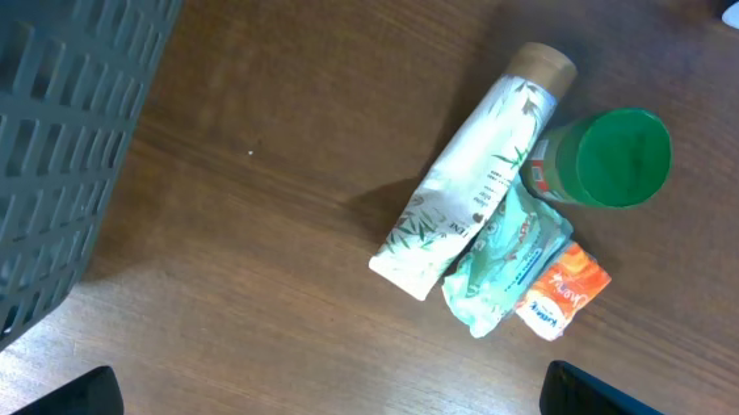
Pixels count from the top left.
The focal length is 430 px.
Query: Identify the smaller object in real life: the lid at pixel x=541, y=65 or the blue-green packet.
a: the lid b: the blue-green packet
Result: a: the lid
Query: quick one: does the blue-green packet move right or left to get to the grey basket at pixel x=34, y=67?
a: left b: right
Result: a: left
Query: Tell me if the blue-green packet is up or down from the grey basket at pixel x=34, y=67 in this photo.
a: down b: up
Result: a: down
